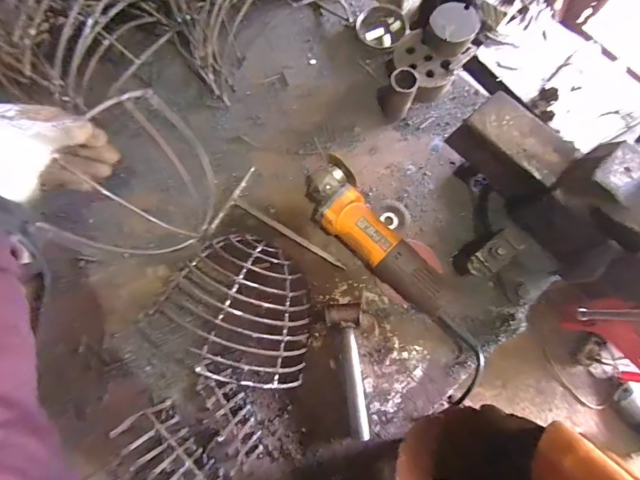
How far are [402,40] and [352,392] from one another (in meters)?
0.555

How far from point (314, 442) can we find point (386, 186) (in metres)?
0.395

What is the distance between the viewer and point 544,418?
3.935 feet

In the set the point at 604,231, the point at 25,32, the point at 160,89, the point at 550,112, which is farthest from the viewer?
the point at 550,112

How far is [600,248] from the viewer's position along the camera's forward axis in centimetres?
37.8

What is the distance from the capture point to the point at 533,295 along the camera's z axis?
1.562 ft

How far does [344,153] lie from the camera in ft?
1.808

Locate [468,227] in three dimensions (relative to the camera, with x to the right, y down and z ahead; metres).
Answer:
(0.237, -0.020, 0.522)

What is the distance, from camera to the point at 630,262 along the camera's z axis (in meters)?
0.361

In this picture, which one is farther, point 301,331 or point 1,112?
point 301,331

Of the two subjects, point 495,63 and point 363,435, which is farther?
point 495,63

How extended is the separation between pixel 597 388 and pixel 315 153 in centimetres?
138.6

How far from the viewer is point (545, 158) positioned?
39.7cm

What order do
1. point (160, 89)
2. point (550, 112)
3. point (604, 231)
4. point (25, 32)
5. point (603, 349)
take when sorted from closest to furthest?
1. point (604, 231)
2. point (25, 32)
3. point (160, 89)
4. point (550, 112)
5. point (603, 349)

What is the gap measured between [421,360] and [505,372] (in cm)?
102.3

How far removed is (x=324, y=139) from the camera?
0.550 metres

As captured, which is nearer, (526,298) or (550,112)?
(526,298)

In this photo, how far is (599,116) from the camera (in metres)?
1.040

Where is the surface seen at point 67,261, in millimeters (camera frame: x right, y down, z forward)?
(-400, 33, 505)

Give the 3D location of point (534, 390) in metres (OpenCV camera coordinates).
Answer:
(0.812, 0.569, 1.248)

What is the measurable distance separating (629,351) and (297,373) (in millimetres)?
1269

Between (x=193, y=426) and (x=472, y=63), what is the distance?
1.356 m

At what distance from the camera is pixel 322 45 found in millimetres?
581
